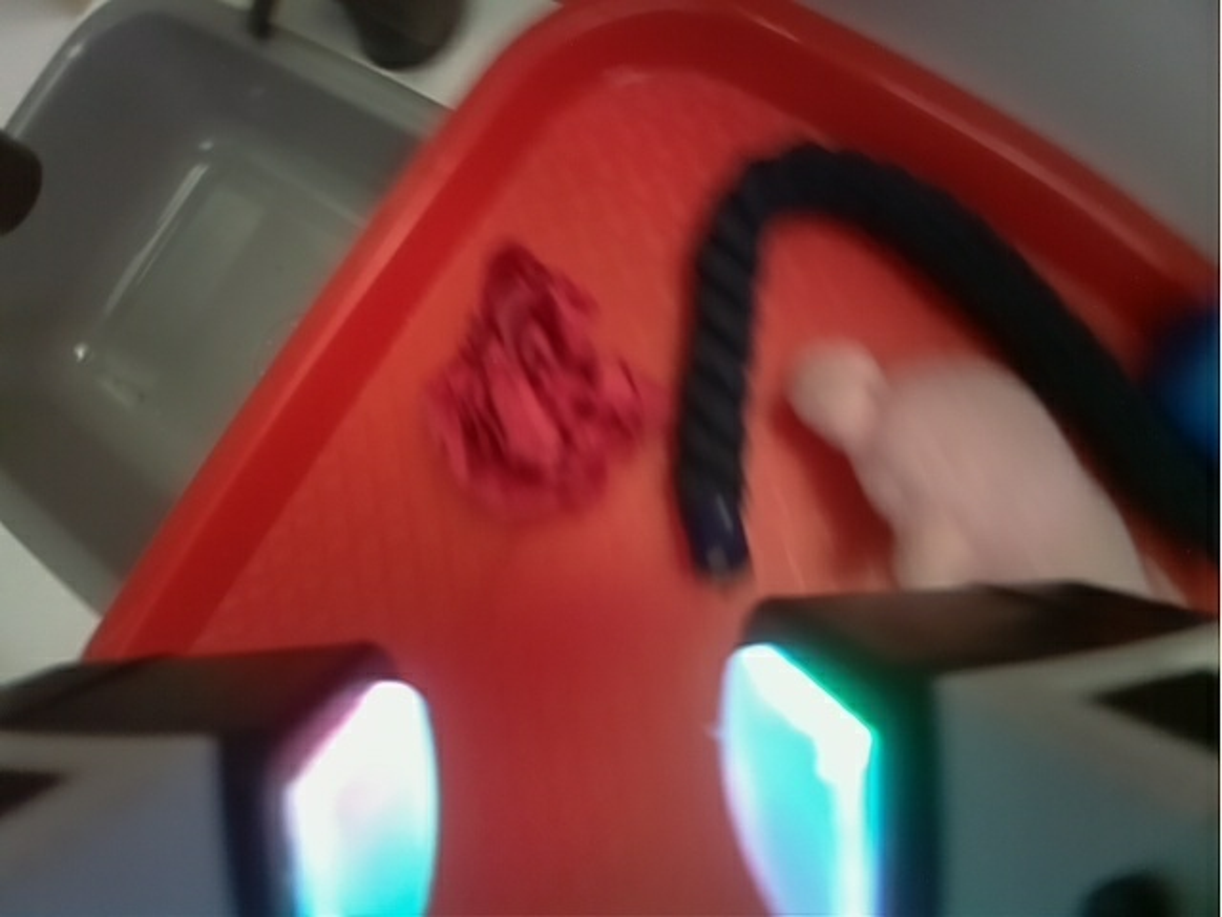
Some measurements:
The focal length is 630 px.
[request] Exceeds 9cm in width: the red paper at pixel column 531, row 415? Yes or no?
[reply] No
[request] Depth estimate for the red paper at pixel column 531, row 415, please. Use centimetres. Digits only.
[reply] 15.0
